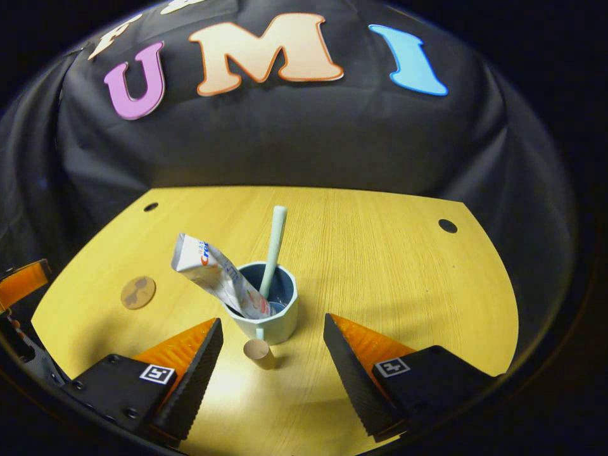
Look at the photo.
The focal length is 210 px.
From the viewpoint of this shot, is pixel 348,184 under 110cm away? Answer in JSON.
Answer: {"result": true}
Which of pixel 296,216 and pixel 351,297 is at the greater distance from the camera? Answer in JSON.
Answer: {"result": "pixel 296,216"}
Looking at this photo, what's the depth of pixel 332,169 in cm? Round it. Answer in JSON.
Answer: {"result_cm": 52}
